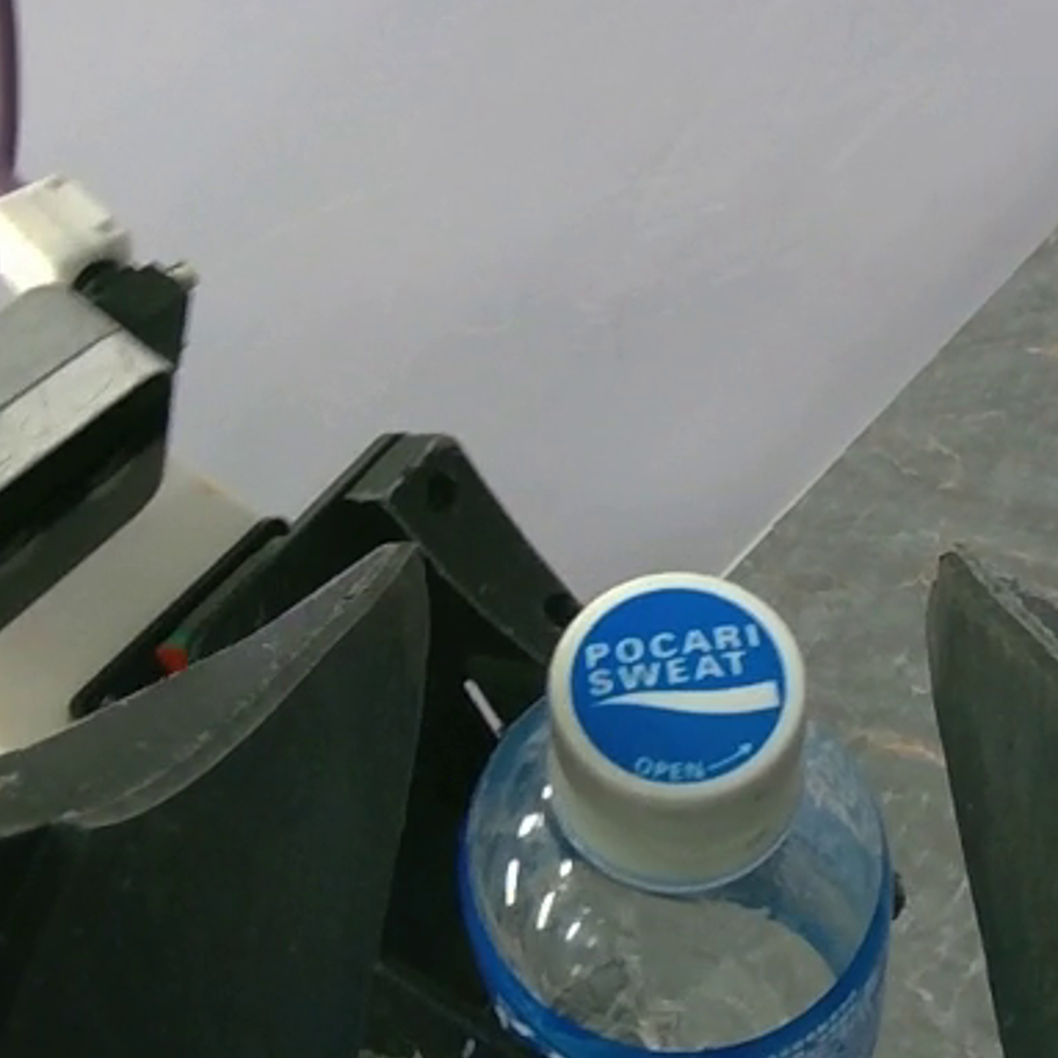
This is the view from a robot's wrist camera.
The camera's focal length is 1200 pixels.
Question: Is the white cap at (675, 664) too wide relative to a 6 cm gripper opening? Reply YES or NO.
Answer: NO.

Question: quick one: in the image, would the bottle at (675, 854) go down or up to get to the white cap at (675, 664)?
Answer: up

